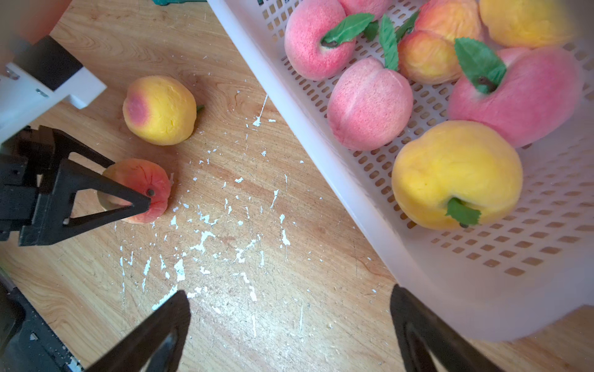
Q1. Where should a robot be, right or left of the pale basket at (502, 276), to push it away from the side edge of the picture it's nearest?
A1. right

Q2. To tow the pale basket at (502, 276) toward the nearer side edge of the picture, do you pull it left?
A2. no

